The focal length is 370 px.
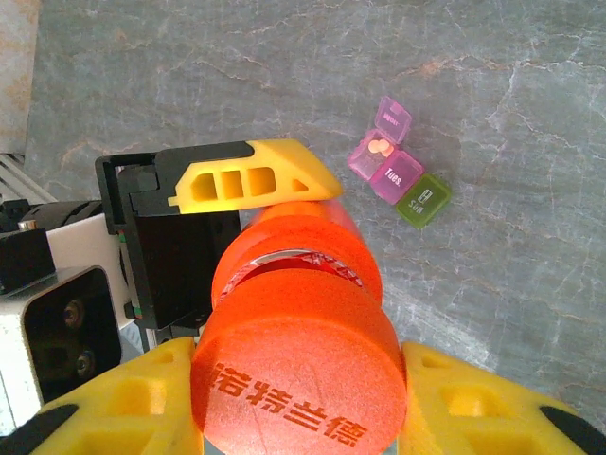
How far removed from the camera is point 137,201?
0.148 meters

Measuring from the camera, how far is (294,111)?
360 mm

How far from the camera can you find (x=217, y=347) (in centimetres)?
7.2

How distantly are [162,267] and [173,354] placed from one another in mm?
91

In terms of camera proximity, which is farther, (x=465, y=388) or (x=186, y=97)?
(x=186, y=97)

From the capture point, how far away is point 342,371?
0.235ft

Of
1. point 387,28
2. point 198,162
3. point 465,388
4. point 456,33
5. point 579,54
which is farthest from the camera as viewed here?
point 387,28

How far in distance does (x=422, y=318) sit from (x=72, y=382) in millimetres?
287

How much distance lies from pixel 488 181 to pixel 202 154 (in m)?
0.239

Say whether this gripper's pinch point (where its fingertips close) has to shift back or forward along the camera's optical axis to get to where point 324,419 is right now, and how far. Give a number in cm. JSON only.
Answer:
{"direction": "back", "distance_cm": 1.8}

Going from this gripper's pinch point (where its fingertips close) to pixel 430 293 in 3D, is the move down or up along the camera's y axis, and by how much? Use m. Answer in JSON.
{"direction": "down", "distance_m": 0.026}

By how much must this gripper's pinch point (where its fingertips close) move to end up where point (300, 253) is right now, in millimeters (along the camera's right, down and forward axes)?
(-2, -28, 2)

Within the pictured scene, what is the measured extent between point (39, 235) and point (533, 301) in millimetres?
324

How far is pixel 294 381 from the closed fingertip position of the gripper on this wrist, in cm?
2.1

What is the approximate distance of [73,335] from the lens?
0.116m

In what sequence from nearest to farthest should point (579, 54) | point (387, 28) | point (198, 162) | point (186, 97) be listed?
point (198, 162), point (579, 54), point (387, 28), point (186, 97)

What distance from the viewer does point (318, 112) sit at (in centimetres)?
34.9

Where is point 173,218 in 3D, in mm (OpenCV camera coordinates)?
(-61, -3, 170)

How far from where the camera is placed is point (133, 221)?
15.2 centimetres

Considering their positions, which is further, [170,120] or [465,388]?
[170,120]

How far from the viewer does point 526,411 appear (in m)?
0.061

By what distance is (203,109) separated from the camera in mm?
411

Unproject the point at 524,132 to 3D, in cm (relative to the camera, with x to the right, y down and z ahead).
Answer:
(16.3, -6.9, 27.6)

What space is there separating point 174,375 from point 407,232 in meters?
0.282

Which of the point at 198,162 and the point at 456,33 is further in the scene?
the point at 456,33

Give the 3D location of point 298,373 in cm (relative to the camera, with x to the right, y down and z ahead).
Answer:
(-0.2, 2.9, 7.3)

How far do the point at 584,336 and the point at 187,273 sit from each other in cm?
29.5
